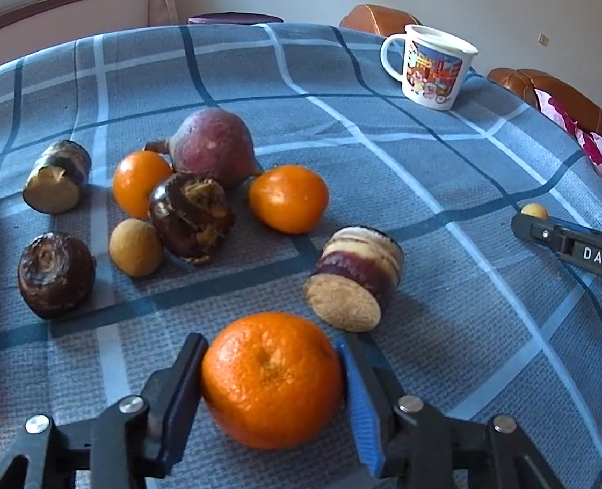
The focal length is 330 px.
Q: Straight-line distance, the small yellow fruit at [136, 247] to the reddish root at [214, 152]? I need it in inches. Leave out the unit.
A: 2.4
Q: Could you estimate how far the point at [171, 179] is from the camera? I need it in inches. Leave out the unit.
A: 5.5
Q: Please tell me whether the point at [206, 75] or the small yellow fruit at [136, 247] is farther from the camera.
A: point at [206, 75]
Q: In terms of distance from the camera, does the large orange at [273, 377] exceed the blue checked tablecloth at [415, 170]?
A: Nope
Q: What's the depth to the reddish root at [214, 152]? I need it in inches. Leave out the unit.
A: 6.2
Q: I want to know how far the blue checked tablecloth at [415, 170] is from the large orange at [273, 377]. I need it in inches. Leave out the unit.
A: 8.4
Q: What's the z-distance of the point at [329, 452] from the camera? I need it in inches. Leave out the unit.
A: 4.1
